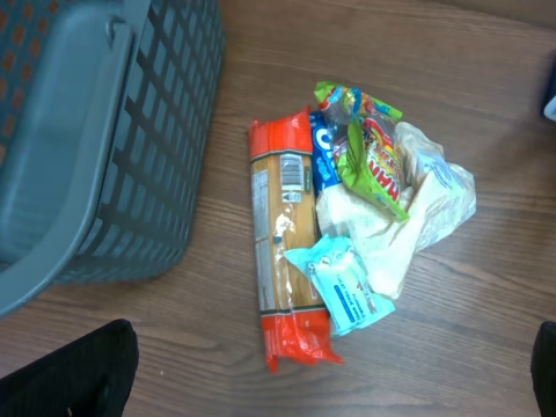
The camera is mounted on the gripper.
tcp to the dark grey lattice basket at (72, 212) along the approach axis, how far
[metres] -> 0.118 metres
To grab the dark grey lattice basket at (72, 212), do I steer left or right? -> Left
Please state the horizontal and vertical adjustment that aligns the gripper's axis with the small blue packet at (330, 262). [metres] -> 0.001 metres to the right, 0.149 metres down
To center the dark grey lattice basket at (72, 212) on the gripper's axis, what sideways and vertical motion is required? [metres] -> 0.146 metres to the left, 0.023 metres down
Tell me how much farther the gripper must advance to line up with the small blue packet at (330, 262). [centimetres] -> 25.7 centimetres
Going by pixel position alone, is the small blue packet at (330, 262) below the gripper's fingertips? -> No
